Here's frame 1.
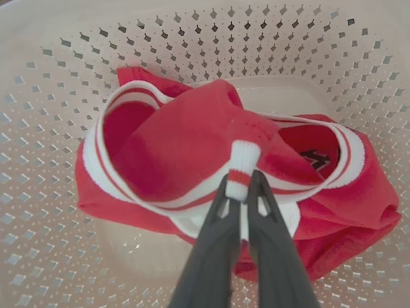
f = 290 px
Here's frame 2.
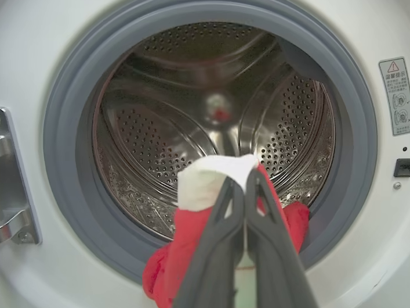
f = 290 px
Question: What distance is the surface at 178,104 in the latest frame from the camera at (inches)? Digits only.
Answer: 20.6

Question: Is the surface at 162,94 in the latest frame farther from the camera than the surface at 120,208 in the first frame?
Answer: Yes.

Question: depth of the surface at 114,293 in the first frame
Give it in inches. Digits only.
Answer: 9.5

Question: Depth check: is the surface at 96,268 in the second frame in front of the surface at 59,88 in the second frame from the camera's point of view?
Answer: No.

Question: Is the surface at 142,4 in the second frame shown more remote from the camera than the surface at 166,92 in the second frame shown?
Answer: No.

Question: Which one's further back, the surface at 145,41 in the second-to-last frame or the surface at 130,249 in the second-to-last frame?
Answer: surface at 130,249 in the second-to-last frame

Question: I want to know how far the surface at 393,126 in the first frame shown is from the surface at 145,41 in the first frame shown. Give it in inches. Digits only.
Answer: 7.0

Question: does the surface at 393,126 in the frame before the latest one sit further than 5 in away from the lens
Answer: Yes.

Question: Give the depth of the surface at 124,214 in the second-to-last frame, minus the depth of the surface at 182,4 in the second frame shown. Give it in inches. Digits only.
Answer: -3.2

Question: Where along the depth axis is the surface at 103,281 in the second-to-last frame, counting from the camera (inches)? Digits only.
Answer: 9.6

